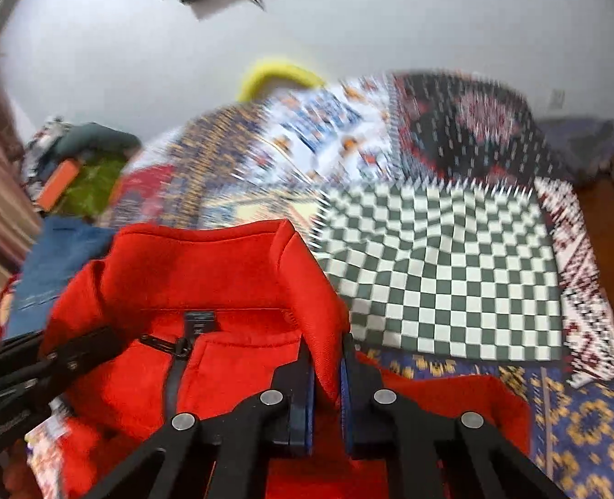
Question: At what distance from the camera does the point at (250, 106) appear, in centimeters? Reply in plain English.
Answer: Looks like 45.6 cm.

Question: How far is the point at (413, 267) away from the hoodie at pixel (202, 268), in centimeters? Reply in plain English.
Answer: Just about 18.3 cm.

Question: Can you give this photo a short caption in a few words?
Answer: Robot gripper holding red garment

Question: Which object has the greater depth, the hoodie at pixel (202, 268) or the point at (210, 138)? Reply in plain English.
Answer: I think the point at (210, 138).

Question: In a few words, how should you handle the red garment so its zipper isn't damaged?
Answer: Grip the fabric, not the zipper

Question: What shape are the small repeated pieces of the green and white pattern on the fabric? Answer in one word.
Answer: Square

